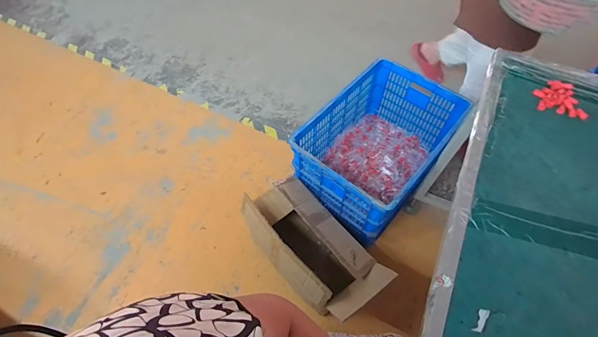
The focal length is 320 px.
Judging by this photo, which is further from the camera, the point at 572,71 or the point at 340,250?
the point at 340,250

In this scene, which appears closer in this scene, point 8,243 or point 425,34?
point 8,243

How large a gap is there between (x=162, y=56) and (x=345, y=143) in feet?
4.503

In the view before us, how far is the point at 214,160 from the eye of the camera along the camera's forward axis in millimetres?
1582

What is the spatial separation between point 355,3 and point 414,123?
52.72 inches

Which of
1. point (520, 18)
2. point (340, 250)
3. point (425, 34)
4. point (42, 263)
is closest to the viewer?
point (520, 18)

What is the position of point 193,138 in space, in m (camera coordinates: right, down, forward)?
(-0.540, -0.153, 1.655)

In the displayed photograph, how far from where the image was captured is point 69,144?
166.3 centimetres

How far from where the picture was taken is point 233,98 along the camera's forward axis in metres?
1.824

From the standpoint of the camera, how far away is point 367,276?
1054 millimetres

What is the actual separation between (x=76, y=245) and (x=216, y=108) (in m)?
0.915

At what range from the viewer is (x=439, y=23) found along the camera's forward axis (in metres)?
2.233

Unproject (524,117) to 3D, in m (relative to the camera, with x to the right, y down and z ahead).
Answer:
(0.462, -0.105, 0.659)

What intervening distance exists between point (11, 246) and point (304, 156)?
4.314ft

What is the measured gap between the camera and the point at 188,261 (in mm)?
1336

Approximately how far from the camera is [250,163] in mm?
1579

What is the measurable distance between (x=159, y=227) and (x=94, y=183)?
0.426 metres

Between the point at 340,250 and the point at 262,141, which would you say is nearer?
the point at 340,250

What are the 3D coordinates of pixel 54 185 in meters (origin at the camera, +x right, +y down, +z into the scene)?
(-1.168, 0.080, 1.558)

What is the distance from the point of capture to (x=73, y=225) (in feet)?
4.686

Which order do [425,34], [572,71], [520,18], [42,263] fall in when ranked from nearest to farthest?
1. [520,18]
2. [572,71]
3. [42,263]
4. [425,34]

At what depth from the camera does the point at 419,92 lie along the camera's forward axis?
1.419 meters

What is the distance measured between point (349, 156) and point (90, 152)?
1.295 m
